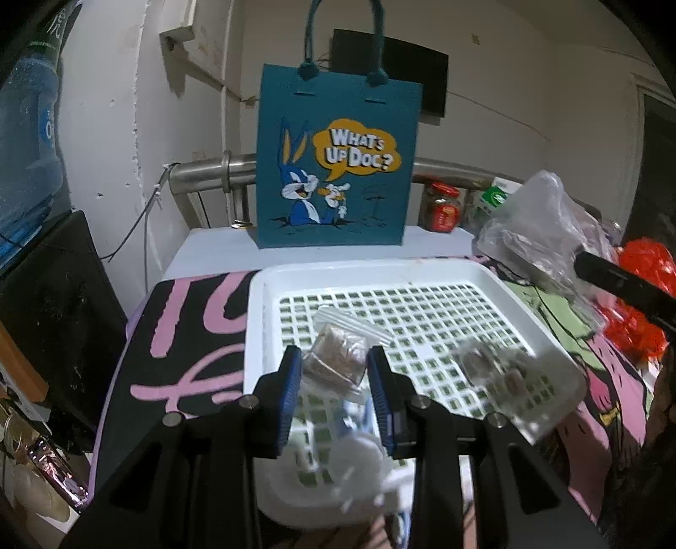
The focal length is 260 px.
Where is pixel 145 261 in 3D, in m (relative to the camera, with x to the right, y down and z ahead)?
(-0.314, -0.040, 0.345)

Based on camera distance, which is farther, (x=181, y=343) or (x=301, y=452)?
(x=181, y=343)

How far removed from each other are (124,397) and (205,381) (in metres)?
0.089

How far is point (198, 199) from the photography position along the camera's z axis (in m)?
0.554

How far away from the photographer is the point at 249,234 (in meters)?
0.453

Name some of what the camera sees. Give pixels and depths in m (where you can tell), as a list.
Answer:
- large clear plastic bag [537,224]
- red-lidded jar [442,207]: 0.495 m
- white perforated tray [486,289]: 0.323 m

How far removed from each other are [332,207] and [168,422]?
40.0cm

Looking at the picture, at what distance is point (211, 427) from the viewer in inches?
2.64

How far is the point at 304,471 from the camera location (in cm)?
13.9

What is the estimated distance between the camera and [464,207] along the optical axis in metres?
0.596

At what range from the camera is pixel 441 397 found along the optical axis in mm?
191

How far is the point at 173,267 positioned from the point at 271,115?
0.903 ft

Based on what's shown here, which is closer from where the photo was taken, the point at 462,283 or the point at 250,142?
the point at 462,283

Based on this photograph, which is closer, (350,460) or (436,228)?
(350,460)

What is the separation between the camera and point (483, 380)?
194 mm

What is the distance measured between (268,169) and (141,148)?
0.680ft

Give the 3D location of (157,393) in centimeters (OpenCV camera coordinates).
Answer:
(-15.8, 9.7, 17.7)

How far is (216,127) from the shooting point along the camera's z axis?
2.231 ft
